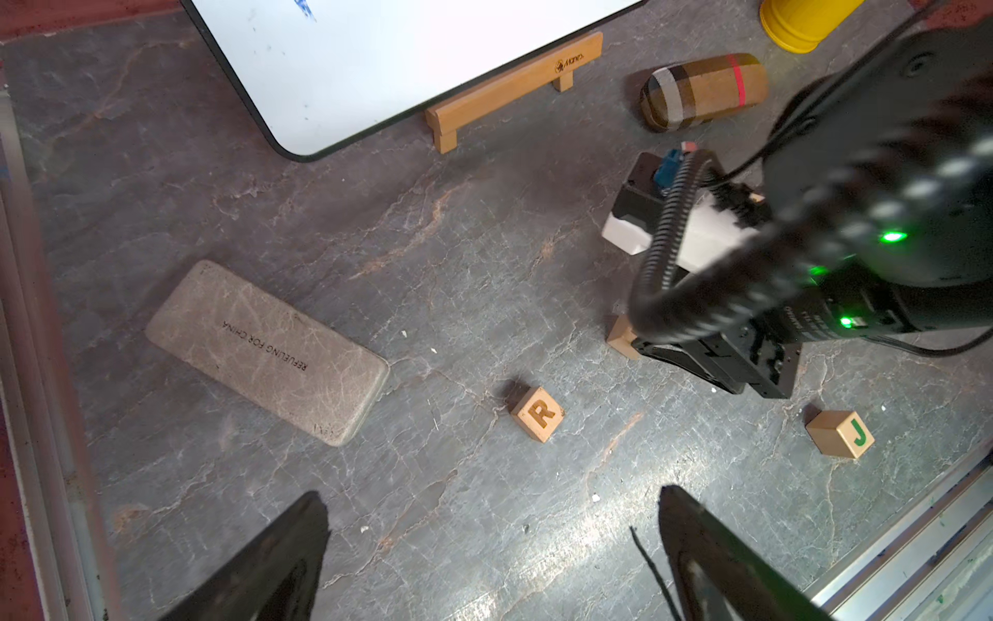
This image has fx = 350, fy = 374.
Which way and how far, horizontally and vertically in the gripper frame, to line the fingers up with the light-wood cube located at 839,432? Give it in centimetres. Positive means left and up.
(-32.0, -15.2)
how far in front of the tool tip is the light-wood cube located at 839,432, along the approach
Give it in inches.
6.9
